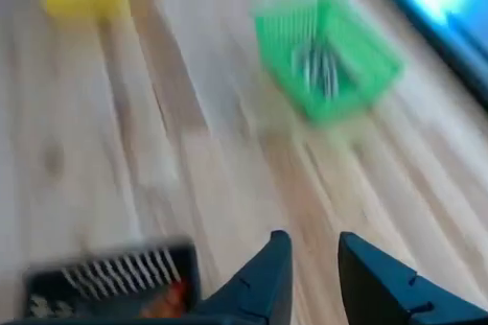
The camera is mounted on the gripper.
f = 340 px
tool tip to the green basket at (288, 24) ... 37.4 cm
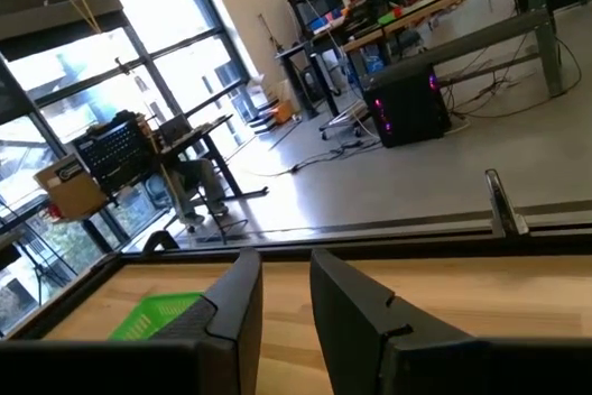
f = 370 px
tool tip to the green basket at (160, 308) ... 38.2 cm
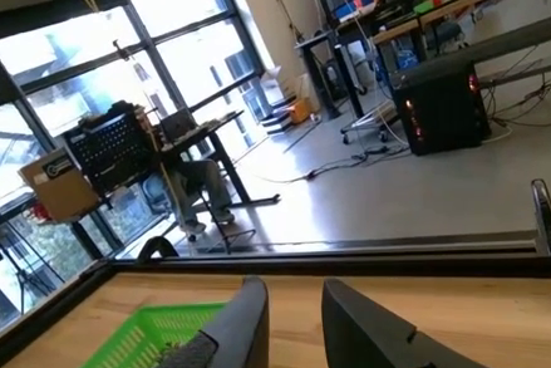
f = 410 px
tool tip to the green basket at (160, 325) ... 37.5 cm
